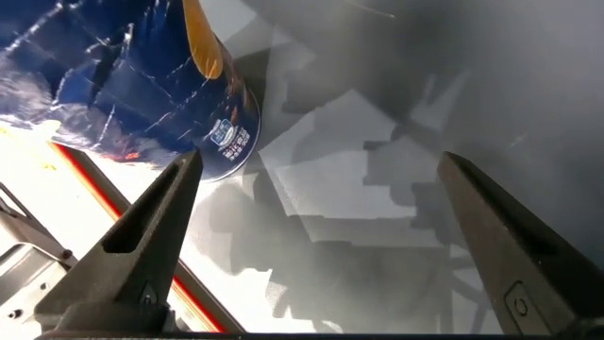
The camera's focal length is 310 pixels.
The range offset of pixel <289, 45> beyond pixel <518, 190> is 1.3 inches.
In the real scene, pixel <279, 212> and pixel <362, 76> are separated by 3.9 inches, point to point.
Along the camera's viewing axis, pixel <279, 212> is 7.1 inches out.
distance from pixel <400, 72> to pixel <382, 274> is roughly 4.8 inches
